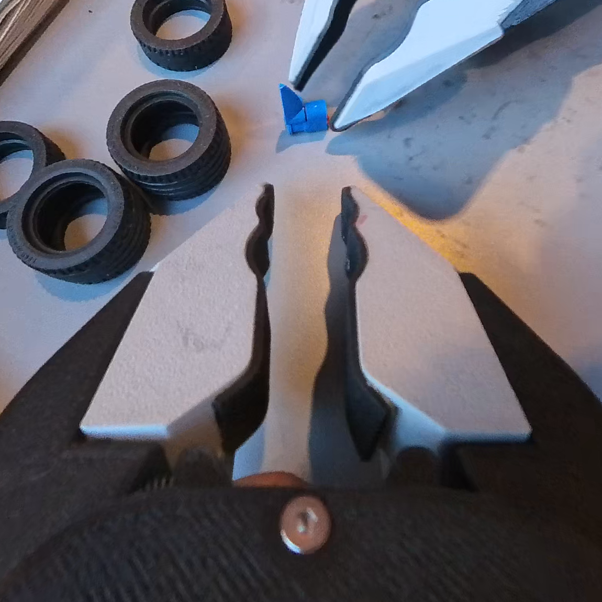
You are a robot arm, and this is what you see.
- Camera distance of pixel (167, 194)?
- That's 15.8 cm.
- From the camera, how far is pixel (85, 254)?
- I'd estimate 14.2 cm.
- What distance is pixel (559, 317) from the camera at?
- Estimated at 15.0 cm.
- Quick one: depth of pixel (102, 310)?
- About 8.7 cm.
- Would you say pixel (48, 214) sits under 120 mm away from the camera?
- no
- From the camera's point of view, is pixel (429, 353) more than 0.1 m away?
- no
